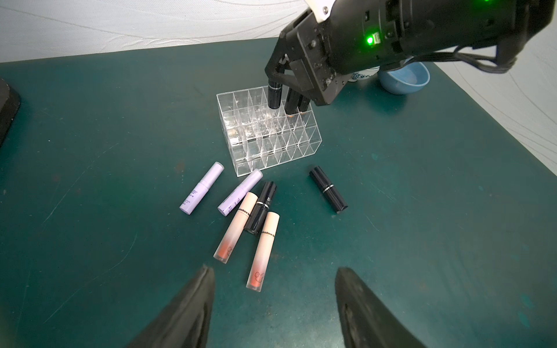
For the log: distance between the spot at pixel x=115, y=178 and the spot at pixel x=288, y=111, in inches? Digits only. 10.2
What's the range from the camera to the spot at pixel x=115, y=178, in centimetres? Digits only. 27.7
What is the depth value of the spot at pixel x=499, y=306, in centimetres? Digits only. 27.4
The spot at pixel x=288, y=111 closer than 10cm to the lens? No.
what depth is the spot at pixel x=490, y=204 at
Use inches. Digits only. 14.0
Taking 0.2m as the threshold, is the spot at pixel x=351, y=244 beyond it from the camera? Yes.
